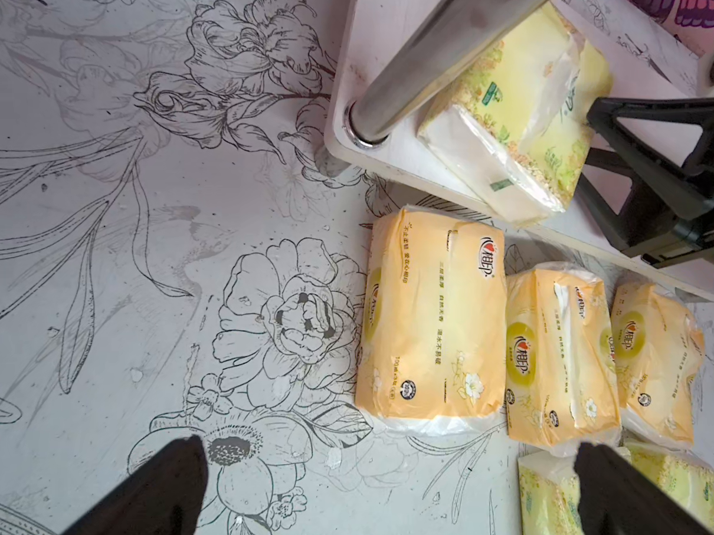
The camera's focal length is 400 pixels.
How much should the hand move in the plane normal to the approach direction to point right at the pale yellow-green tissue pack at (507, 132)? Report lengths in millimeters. right by 64 and up by 38
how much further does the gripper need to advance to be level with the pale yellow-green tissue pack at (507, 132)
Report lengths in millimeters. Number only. 161
